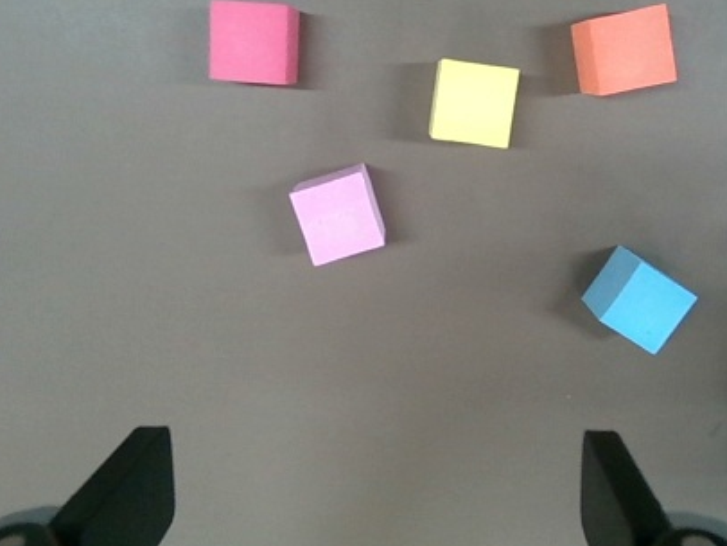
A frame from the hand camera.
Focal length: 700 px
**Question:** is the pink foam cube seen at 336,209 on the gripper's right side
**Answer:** no

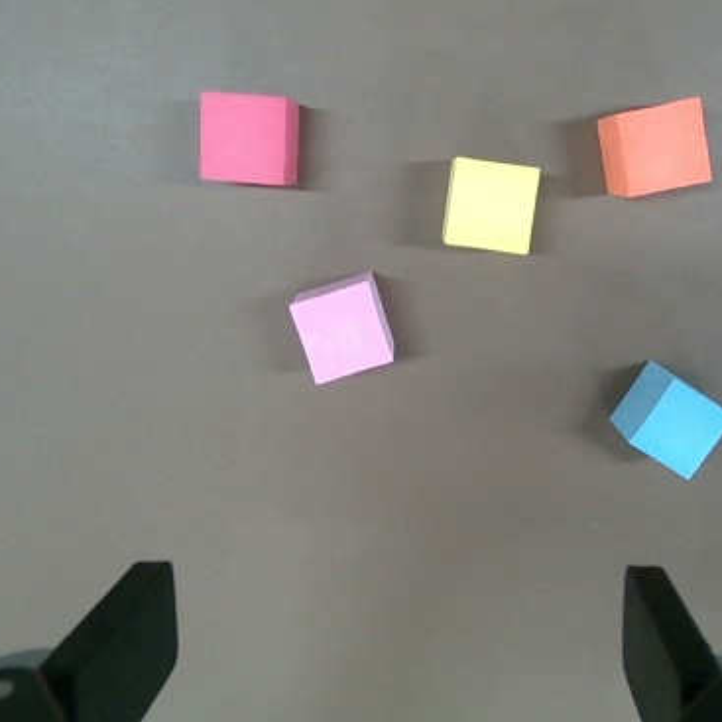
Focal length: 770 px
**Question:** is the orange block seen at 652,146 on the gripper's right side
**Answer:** yes

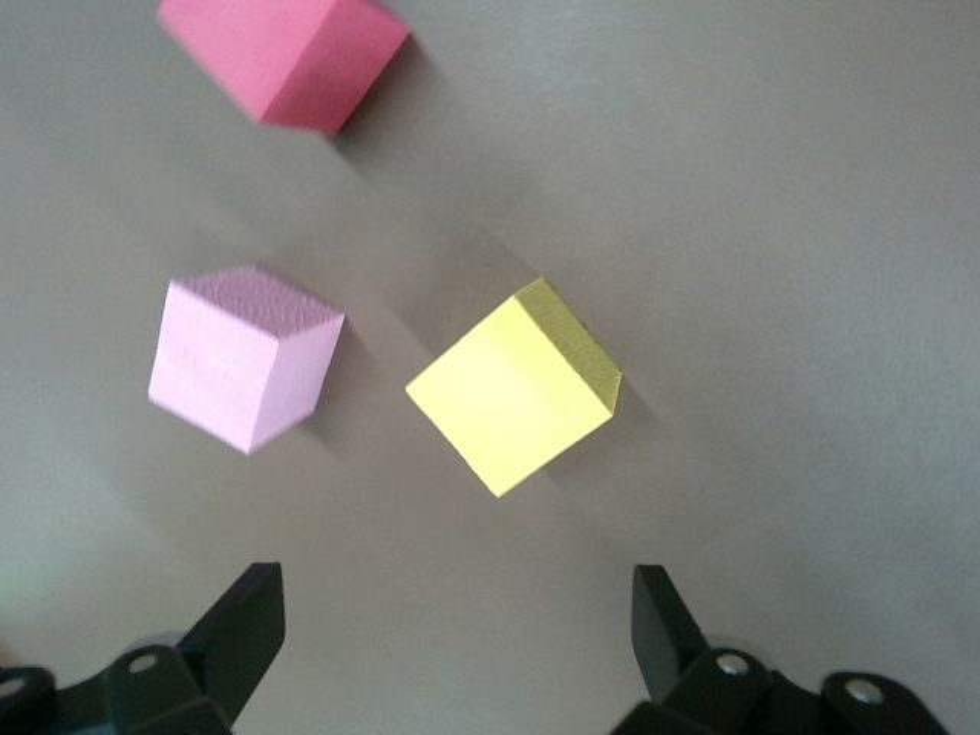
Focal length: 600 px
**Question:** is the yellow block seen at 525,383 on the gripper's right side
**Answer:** yes

